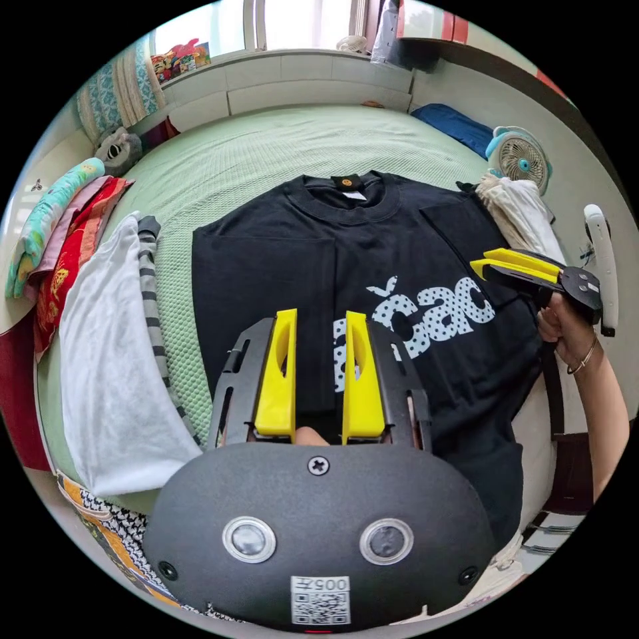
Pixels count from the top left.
Q1. Of point (190, 377) and point (330, 215), which has the smaller depth?
A1. point (190, 377)

Q2. What depth would a depth sensor at the camera report for point (255, 425) in centimetres? Digits only.
A2. 6.2

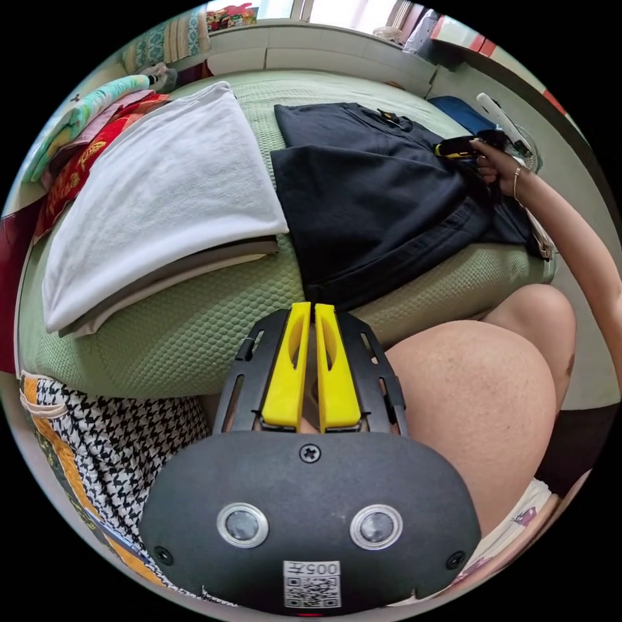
Q3. Of point (380, 410) and point (396, 268), which has the smaller depth?
A3. point (380, 410)

Q4. What depth would a depth sensor at the camera report for point (244, 210) in centimetres? Digits only.
A4. 12.1

